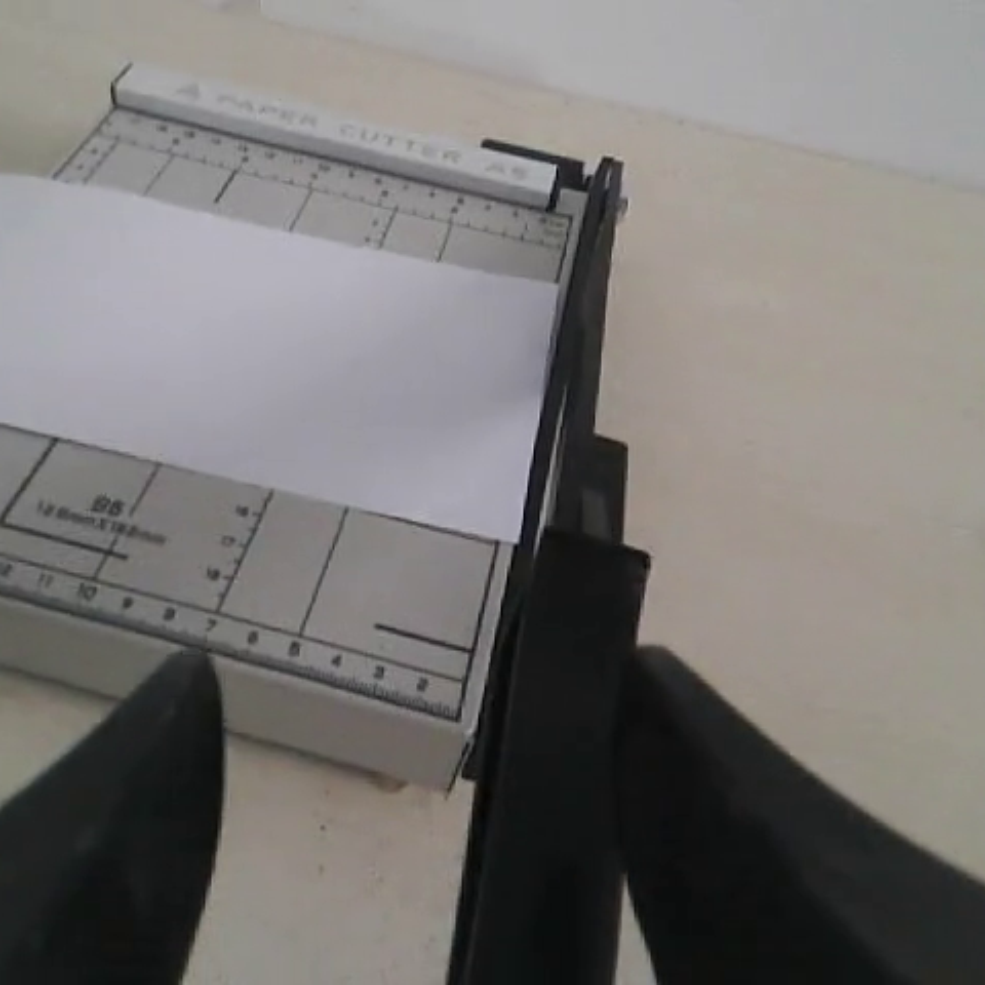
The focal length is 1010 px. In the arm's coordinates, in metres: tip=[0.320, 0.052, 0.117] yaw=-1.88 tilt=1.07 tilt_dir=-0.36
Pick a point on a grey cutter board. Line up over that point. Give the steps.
Grey cutter board: pixel (66, 563)
Spot straight below the gripper: below the picture
Error right in the picture ≈ -0.072 m
Error up in the picture ≈ 0.082 m
Picture right, in the arm's axes = (cos(yaw), sin(yaw)) = (cos(-1.88), sin(-1.88)) = (-0.304, -0.953)
Picture up, in the arm's axes = (-sin(yaw), cos(yaw)) = (0.953, -0.304)
Move = error right · picture right + error up · picture up = -0.072 · (-0.304, -0.953) + 0.082 · (0.953, -0.304) = (0.100, 0.044) m
Target = tip + move = (0.320, 0.052) + (0.100, 0.044) = (0.420, 0.096) m
Length of the move = √(0.100² + 0.044²) = 0.109 m
Lined up before the move (within 0.02 m)? 0.109 ≥ 0.02, so no
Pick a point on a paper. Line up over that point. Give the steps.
Paper: pixel (93, 317)
Spot straight below the gripper: below the picture
Error right in the picture ≈ -0.085 m
Error up in the picture ≈ 0.168 m
Picture right, in the arm's axes = (cos(yaw), sin(yaw)) = (cos(-1.88), sin(-1.88)) = (-0.304, -0.953)
Picture up, in the arm's axes = (-sin(yaw), cos(yaw)) = (0.953, -0.304)
Move = error right · picture right + error up · picture up = -0.085 · (-0.304, -0.953) + 0.168 · (0.953, -0.304) = (0.186, 0.030) m
Target = tip + move = (0.320, 0.052) + (0.186, 0.030) = (0.506, 0.082) m
Length of the move = √(0.186² + 0.030²) = 0.188 m
Lined up before the move (within 0.02 m)? 0.188 ≥ 0.02, so no
